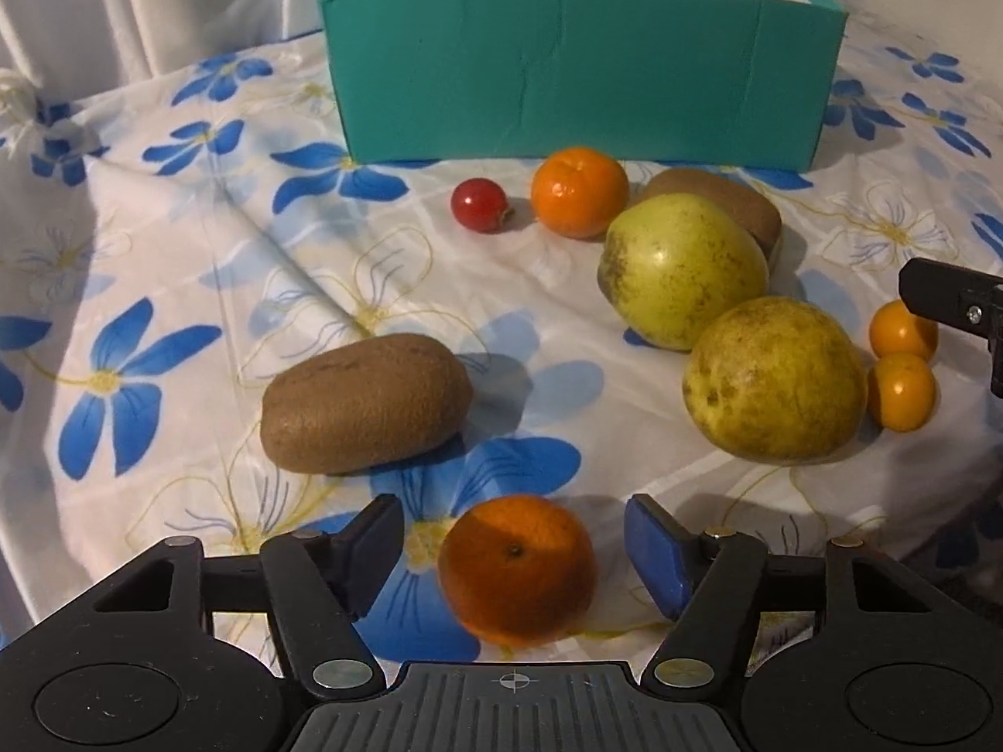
Q1. How far is the small orange fruit at pixel column 517, row 562 to the red cherry tomato at pixel column 478, row 203?
[A] 3.8 inches [B] 2.1 inches [C] 7.0 inches
A1. C

Q2. Tell me if the small orange fruit at pixel column 517, row 562 would slide into a 4 inches opening without touching the sides.
[A] No [B] Yes
A2. B

